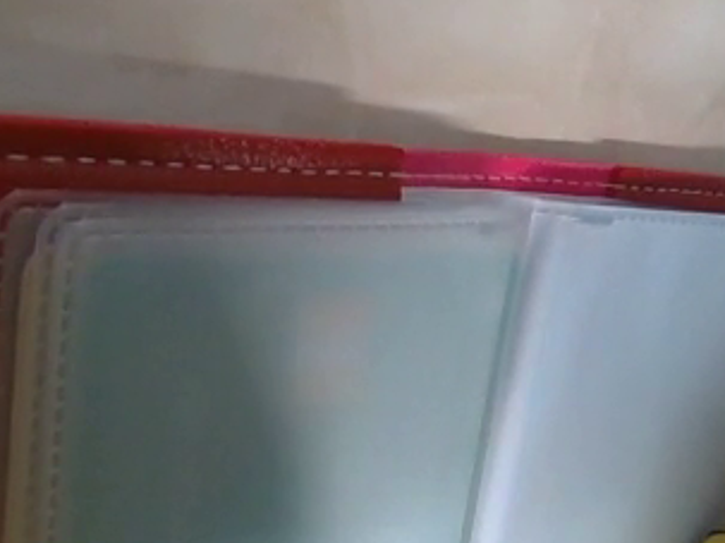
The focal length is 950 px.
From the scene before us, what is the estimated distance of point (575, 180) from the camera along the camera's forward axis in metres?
0.130

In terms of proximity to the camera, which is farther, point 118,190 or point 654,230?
point 654,230

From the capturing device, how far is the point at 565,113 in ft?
0.421

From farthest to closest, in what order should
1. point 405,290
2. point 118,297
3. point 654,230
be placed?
point 654,230, point 405,290, point 118,297

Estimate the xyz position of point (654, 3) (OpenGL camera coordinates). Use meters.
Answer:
(0.039, 0.036, -0.135)

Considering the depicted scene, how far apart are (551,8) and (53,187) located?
7.0 centimetres

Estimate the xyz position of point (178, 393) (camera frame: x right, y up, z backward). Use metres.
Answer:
(-0.017, -0.011, -0.086)

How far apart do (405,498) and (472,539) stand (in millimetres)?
17

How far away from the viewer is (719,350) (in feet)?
0.491

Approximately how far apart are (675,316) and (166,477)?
0.271ft

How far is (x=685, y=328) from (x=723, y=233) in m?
0.015

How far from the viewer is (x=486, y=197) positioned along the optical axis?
114 mm

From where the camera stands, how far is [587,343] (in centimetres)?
12.7

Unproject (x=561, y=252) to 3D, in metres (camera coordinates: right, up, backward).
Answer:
(0.024, 0.002, -0.119)

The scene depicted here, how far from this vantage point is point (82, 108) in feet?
0.279

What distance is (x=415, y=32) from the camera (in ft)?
0.356

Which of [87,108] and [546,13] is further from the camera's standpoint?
[546,13]

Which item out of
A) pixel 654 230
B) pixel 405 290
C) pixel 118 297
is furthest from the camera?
pixel 654 230

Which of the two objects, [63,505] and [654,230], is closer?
[63,505]

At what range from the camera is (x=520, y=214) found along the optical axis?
0.370 ft

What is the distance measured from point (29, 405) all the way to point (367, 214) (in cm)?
3.8

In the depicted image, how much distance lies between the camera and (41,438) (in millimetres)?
80

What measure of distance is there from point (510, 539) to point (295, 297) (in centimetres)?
5.7
